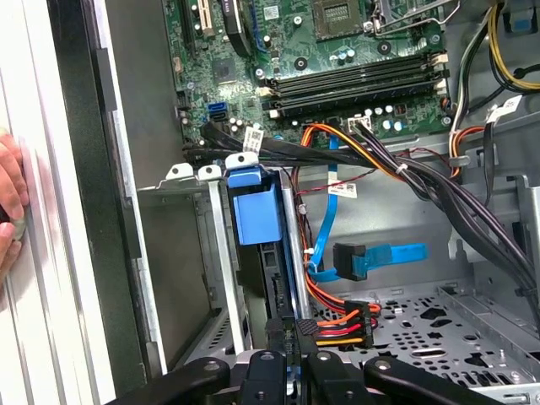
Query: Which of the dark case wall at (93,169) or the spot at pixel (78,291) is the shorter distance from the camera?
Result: The dark case wall at (93,169) is nearer the lens.
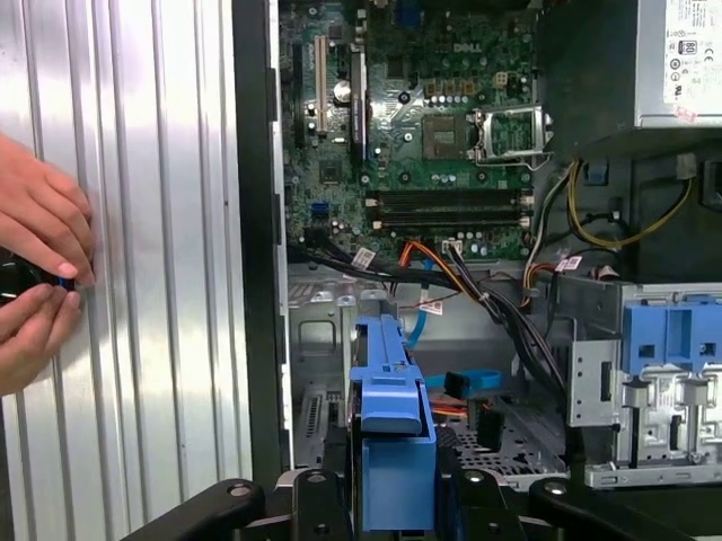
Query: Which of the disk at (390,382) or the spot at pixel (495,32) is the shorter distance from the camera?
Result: The disk at (390,382) is nearer the lens.
